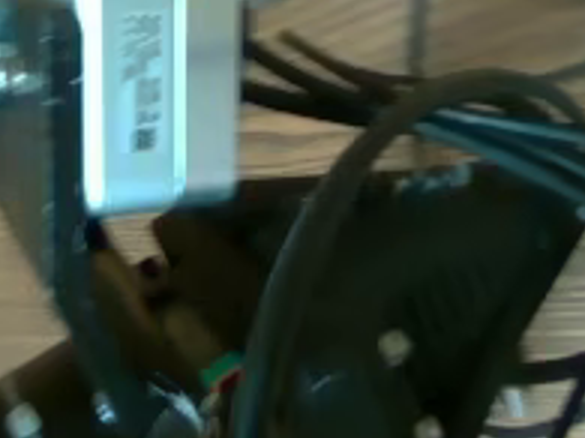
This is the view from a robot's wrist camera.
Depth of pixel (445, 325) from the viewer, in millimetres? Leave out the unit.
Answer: 194
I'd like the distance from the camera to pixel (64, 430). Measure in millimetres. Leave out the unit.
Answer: 165
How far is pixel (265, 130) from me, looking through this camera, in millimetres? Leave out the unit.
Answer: 435
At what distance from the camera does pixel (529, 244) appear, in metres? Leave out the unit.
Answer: 0.205
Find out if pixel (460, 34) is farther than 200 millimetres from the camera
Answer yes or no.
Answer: Yes
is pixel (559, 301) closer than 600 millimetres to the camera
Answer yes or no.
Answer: Yes
